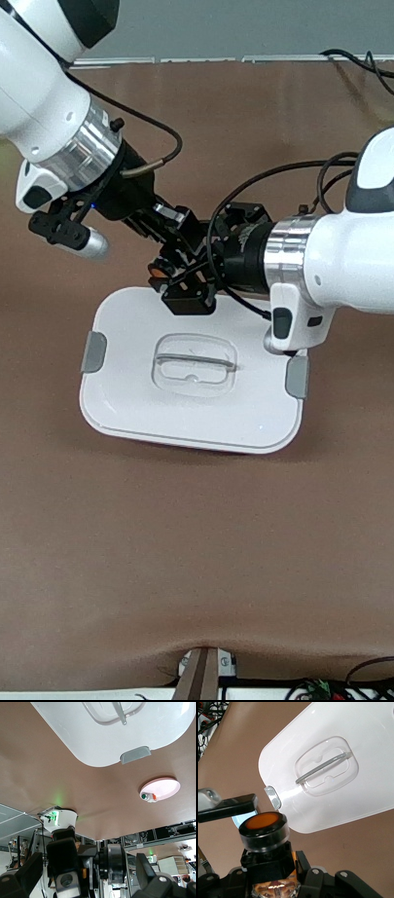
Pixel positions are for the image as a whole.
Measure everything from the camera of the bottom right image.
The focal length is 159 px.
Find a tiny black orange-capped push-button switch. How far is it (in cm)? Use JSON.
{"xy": [262, 832], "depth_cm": 10.5}
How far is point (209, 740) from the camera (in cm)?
74.0
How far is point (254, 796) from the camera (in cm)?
17.0
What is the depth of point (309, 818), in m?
0.372
